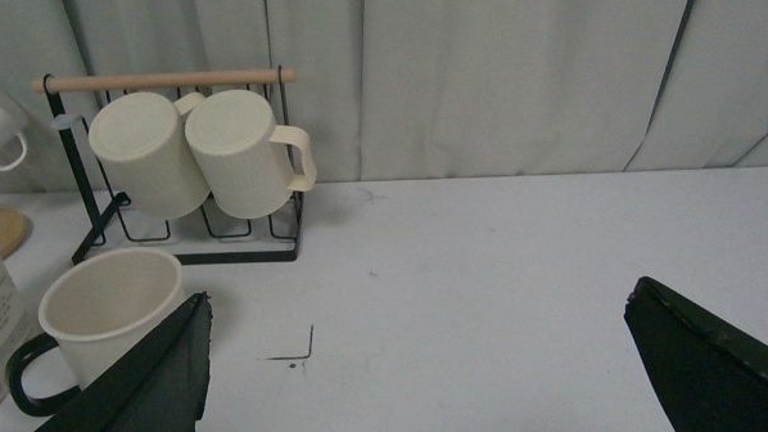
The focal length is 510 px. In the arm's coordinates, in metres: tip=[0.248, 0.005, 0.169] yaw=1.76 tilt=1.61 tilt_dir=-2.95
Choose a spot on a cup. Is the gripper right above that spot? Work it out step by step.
Cup: at (107, 302)
Going straight down, the gripper lands: below the picture
Gap right in the picture ≈ -0.214 m
Gap up in the picture ≈ 0.232 m
Picture right, in the arm's axes = (cos(yaw), sin(yaw)) = (cos(1.76), sin(1.76)) = (-0.188, 0.982)
Picture up, in the arm's axes = (-sin(yaw), cos(yaw)) = (-0.982, -0.188)
Move = gap right · picture right + gap up · picture up = -0.214 · (-0.188, 0.982) + 0.232 · (-0.982, -0.188) = (-0.188, -0.254) m
Goal = tip + move = (0.248, 0.005) + (-0.188, -0.254) = (0.060, -0.249) m
Distance to move = √((-0.188)² + (-0.254)²) = 0.316 m
Lined up (within 0.02 m)? 0.316 ≥ 0.02, so no
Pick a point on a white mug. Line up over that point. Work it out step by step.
White mug: at (235, 136)
Going straight down, the gripper lands: below the picture
Gap right in the picture ≈ -0.113 m
Gap up in the picture ≈ 0.312 m
Picture right, in the arm's axes = (cos(yaw), sin(yaw)) = (cos(1.76), sin(1.76)) = (-0.188, 0.982)
Picture up, in the arm's axes = (-sin(yaw), cos(yaw)) = (-0.982, -0.188)
Move = gap right · picture right + gap up · picture up = -0.113 · (-0.188, 0.982) + 0.312 · (-0.982, -0.188) = (-0.285, -0.170) m
Goal = tip + move = (0.248, 0.005) + (-0.285, -0.170) = (-0.037, -0.165) m
Distance to move = √((-0.285)² + (-0.170)²) = 0.332 m
Already lined up (within 0.02 m)? 0.332 ≥ 0.02, so no
